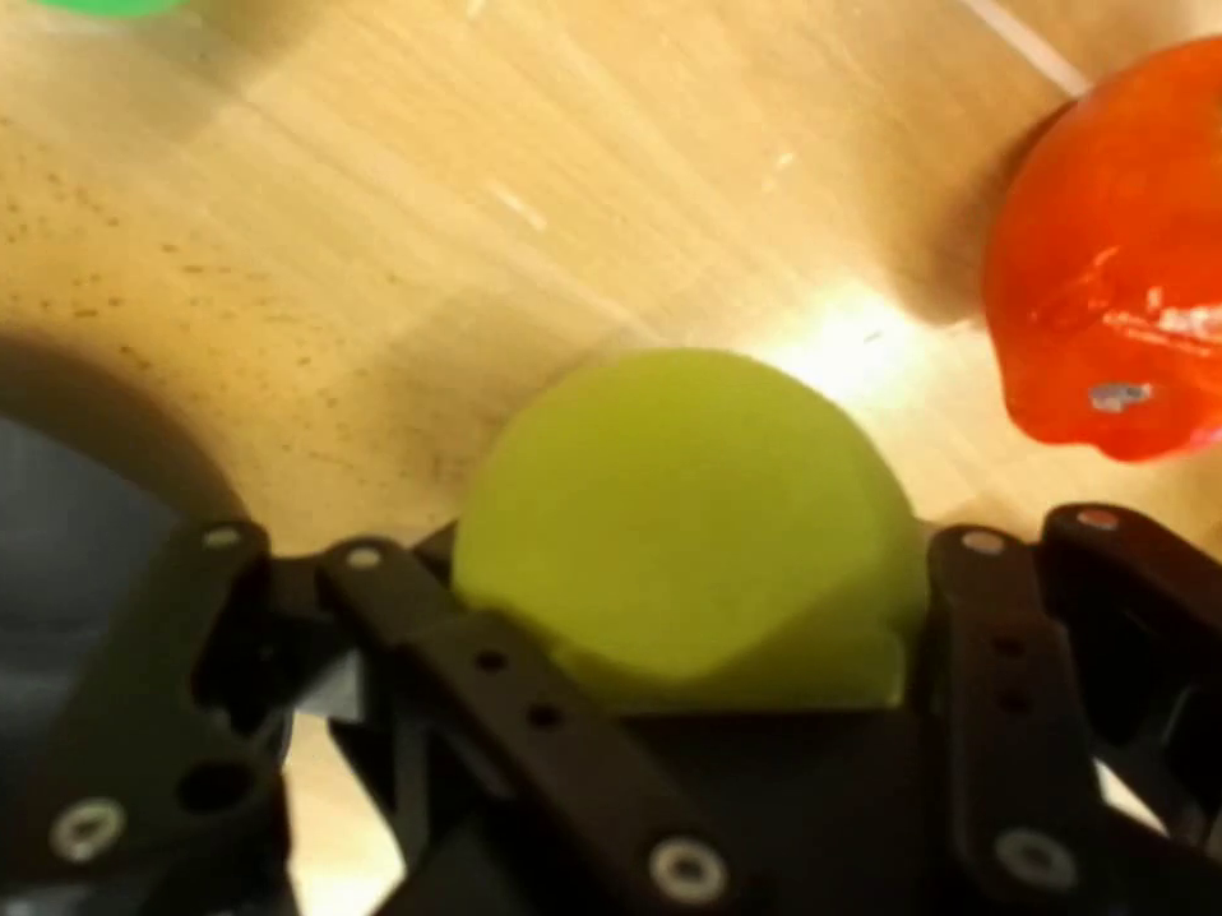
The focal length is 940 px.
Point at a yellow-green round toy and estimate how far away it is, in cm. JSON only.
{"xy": [686, 510], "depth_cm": 11.2}
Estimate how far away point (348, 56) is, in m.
0.198
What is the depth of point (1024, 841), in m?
0.069
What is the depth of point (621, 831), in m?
0.070
